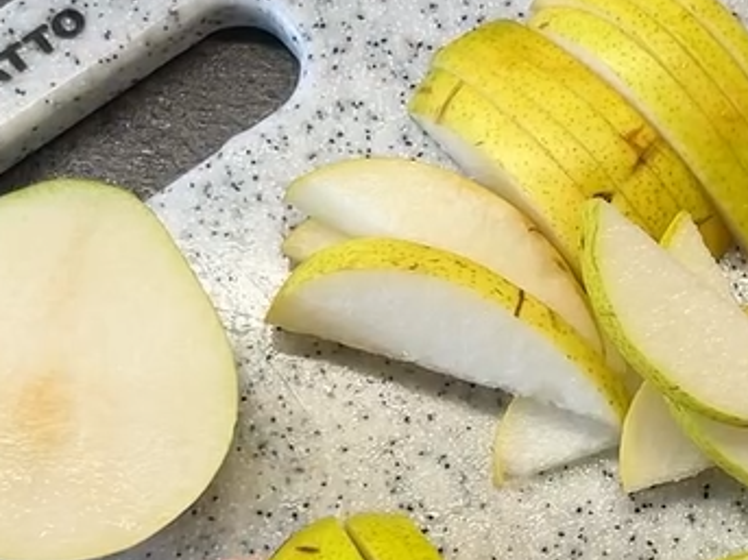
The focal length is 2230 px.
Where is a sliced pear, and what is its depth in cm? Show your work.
Location: (445, 321)
Edge pixels: (293, 273), (624, 391)
Apparent span = √((624 - 293)² + (391 - 273)²) = 351 px
Physical span ≈ 6.9 cm
Distance = focal length × physical span / apparent span = 2230 × 6.9 / 351 = 43.8 cm
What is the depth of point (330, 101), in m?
0.48
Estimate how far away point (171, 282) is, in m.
0.44
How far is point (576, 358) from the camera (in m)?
0.43
